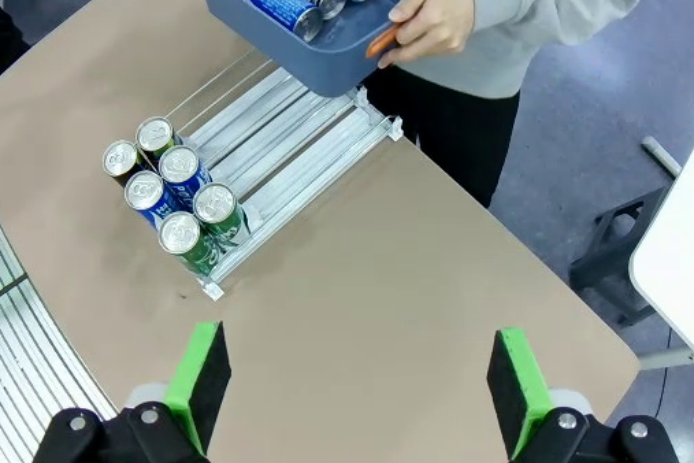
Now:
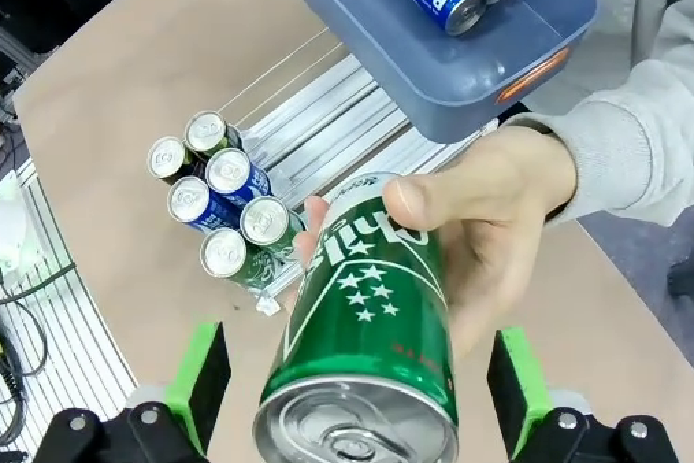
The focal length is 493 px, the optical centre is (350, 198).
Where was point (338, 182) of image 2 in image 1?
[268, 179]
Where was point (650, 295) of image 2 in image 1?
hidden
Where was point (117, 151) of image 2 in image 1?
[62, 165]
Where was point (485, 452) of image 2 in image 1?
[422, 403]
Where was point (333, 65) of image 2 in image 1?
[257, 82]
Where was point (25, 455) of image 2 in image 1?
out of view
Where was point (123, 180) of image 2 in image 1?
[69, 191]
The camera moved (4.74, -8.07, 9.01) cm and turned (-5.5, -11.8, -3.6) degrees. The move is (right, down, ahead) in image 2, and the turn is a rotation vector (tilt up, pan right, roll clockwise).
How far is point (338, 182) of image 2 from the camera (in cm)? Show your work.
Same point in image 1: (268, 179)
Lens distortion: small
With the camera's turn undone = (268, 179) rotated by (5.5, 11.8, 3.6) degrees = (373, 130)
Shift in y = 130 - 182 = -52 px
Pixels from centre = 130 - 198 = -68 px
Depth = (focal length * move down - pixels from centre * move ahead) / shift = (493 * (-8.07) - (-68) * 9.01) / (-52) = (-3978.51 - (-612.68)) / (-52) = -3365.83 / (-52) = 64.7 cm
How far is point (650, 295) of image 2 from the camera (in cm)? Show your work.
Same point in image 1: hidden, so can't triangulate
Depth: about 136.1 cm
